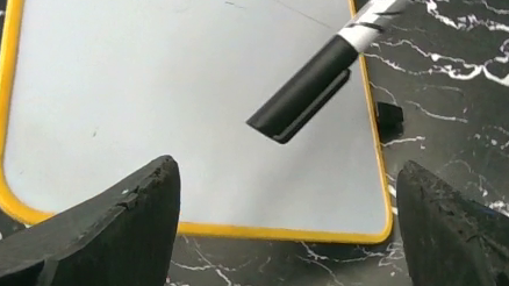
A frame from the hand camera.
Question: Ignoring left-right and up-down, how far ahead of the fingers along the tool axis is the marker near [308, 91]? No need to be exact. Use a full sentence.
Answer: Depth-wise, along the approach, the marker near [308, 91] lies in front of the fingers by 1 in.

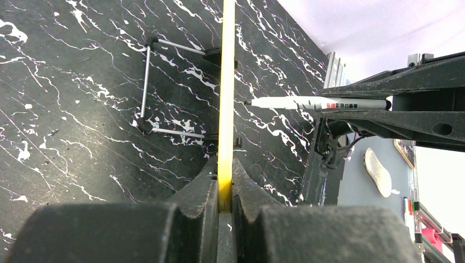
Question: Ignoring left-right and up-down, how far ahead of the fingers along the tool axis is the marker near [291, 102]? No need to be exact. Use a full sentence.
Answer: Depth-wise, along the approach, the marker near [291, 102] lies in front of the fingers by 2 in.

